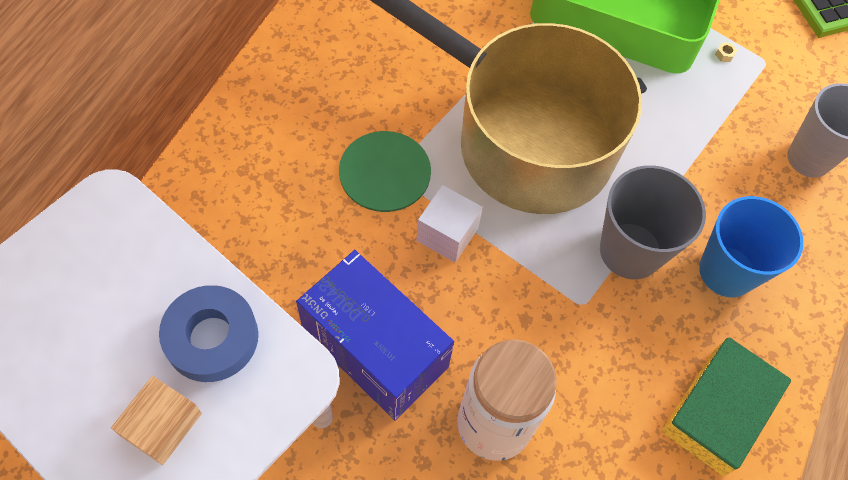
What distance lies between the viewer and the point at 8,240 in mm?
684

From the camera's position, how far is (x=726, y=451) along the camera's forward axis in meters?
0.739

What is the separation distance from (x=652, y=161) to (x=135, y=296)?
0.540m

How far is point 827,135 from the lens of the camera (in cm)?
83.8

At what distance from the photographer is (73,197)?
70.3 cm

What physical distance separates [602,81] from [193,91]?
543 millimetres

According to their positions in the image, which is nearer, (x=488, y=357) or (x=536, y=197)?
(x=488, y=357)

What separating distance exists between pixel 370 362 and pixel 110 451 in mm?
214

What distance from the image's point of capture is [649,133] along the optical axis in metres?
0.926

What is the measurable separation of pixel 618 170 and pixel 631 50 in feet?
0.494

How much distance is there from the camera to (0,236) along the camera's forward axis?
0.888 metres

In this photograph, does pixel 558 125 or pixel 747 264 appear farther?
pixel 558 125

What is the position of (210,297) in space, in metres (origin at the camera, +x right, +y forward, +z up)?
(-0.161, 0.649, -0.043)

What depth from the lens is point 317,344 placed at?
0.657 metres

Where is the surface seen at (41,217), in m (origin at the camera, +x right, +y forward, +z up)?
(-0.309, 0.694, 0.018)

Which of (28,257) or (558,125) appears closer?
(28,257)

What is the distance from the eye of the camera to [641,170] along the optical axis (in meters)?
0.800
